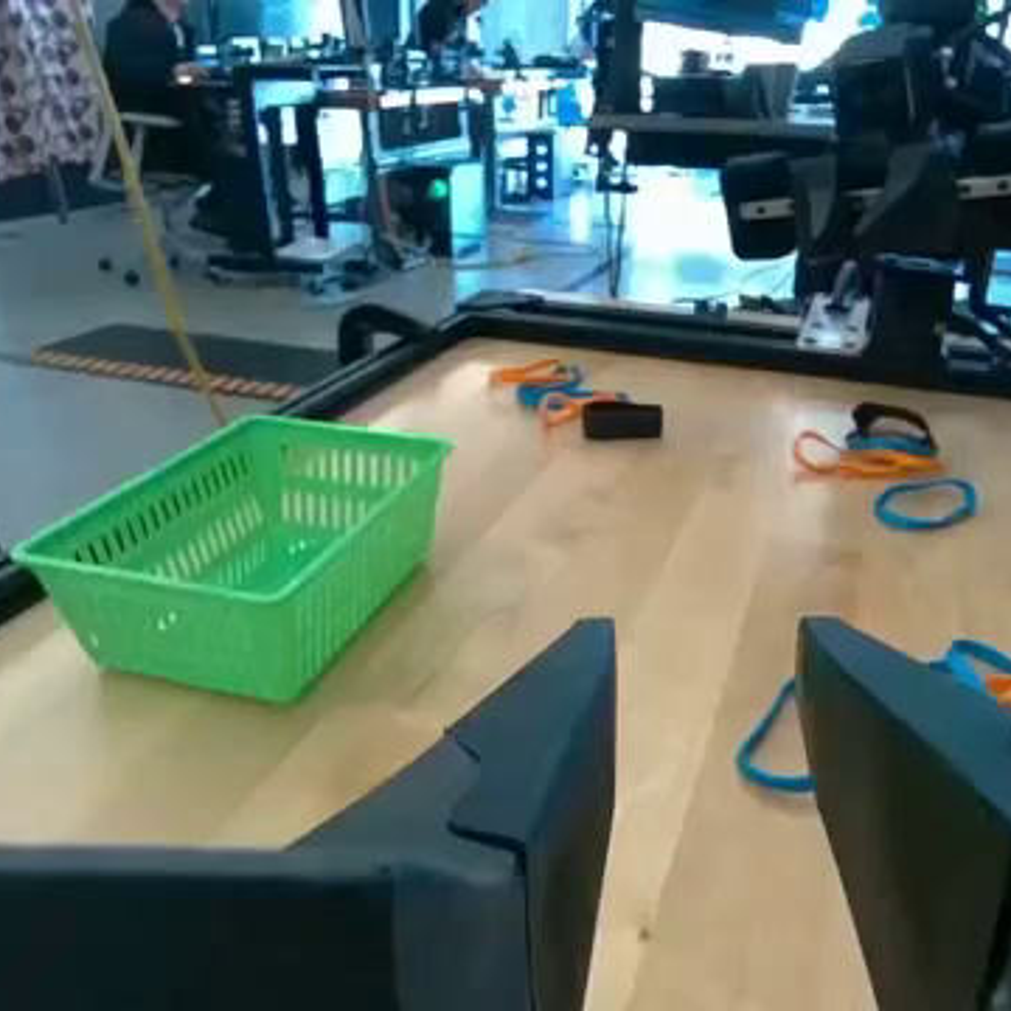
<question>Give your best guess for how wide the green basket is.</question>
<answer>15.9 centimetres</answer>
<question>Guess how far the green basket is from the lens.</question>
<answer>30.3 centimetres</answer>
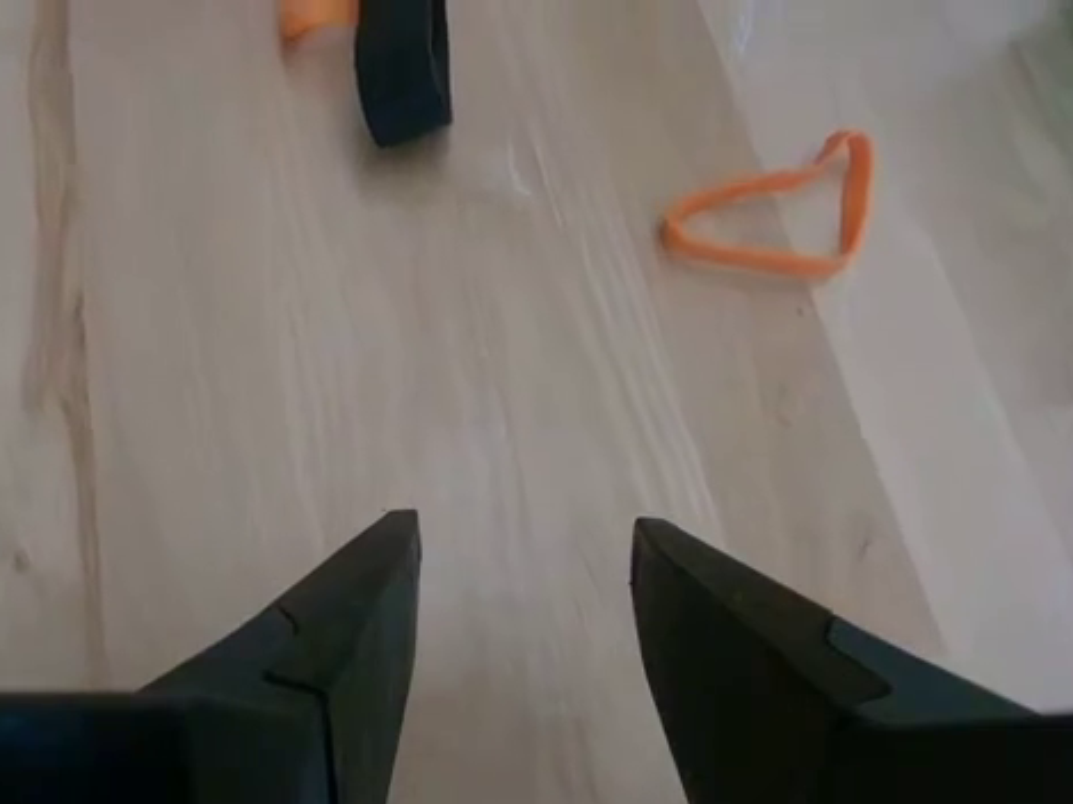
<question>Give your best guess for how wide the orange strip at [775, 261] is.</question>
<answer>3.3 centimetres</answer>
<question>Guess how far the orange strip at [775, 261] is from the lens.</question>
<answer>20.5 centimetres</answer>
